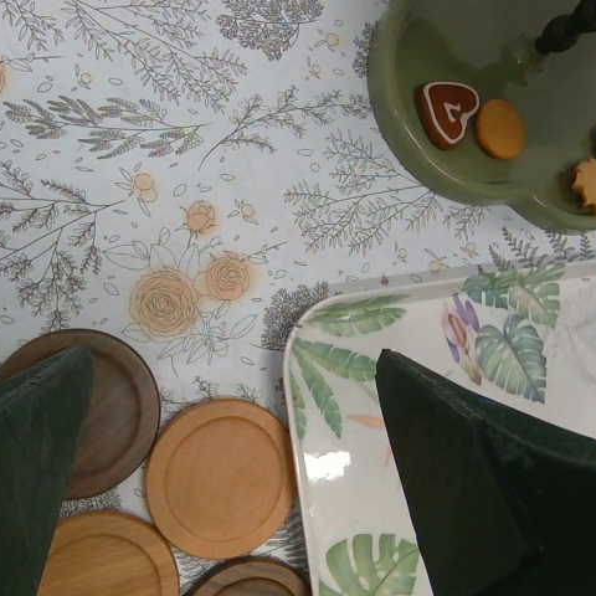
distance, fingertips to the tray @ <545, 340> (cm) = 29
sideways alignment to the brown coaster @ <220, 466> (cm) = left 1
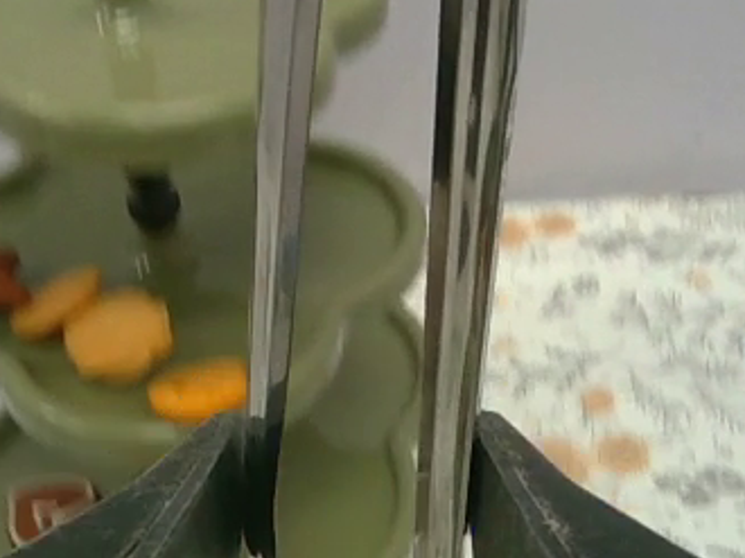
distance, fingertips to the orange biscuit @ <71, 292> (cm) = 25
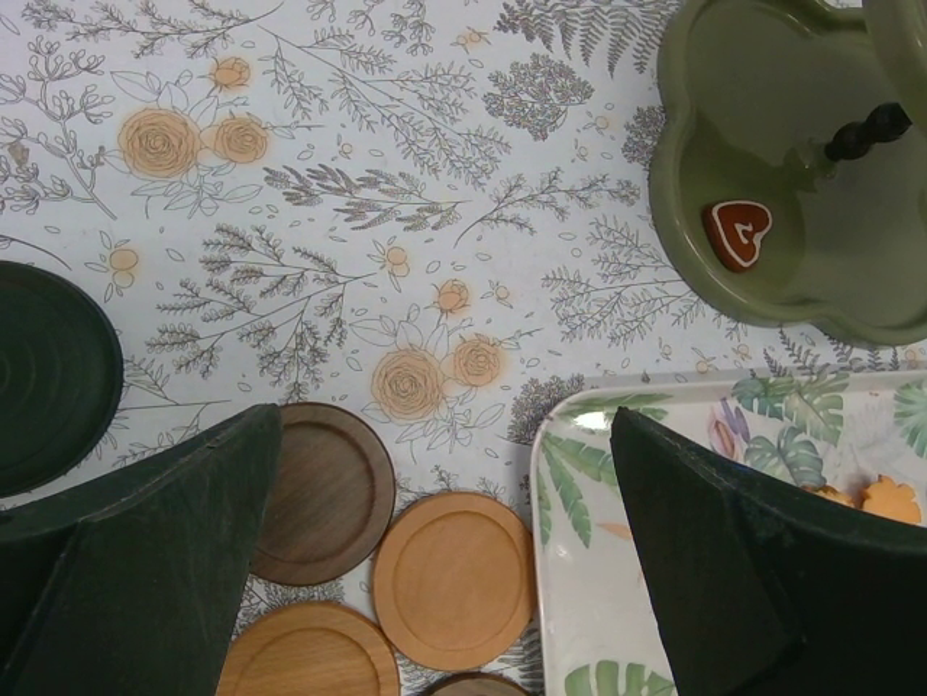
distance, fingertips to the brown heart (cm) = 30
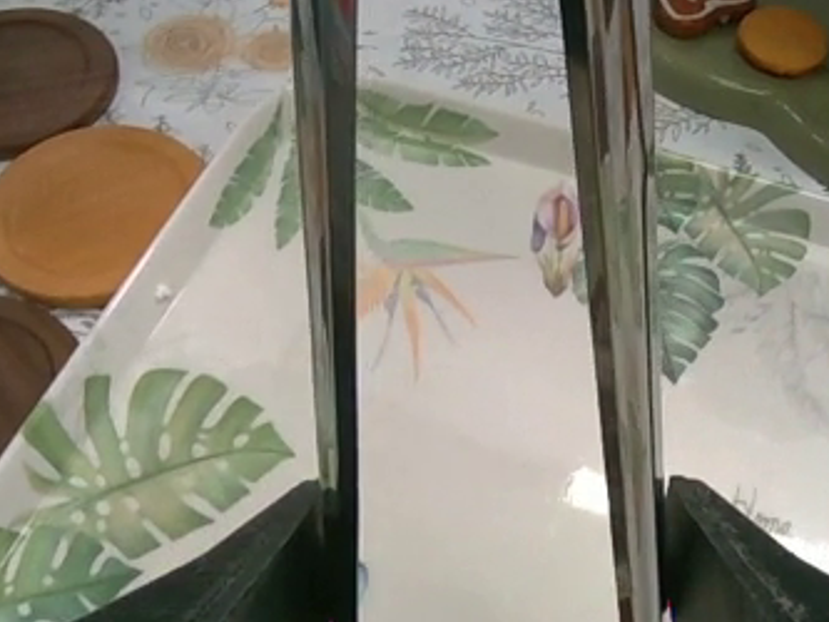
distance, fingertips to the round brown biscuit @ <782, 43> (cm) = 36
